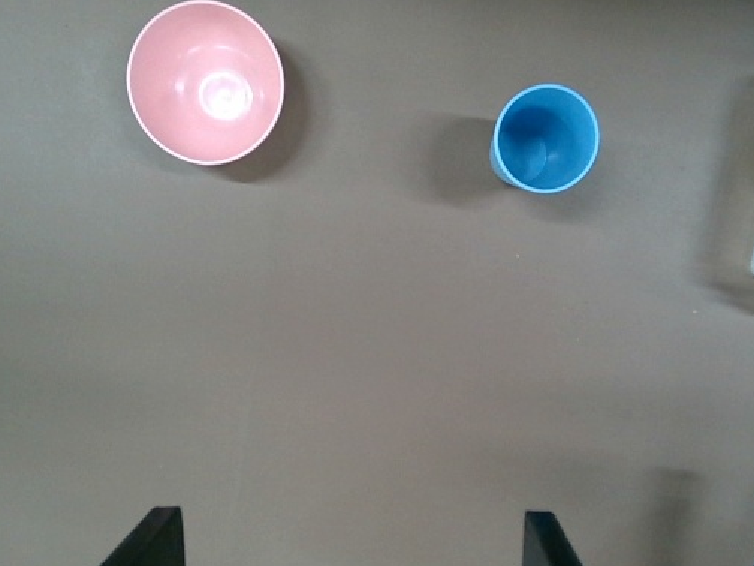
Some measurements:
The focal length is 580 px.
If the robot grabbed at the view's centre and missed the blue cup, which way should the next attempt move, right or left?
right
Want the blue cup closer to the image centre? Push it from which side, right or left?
right
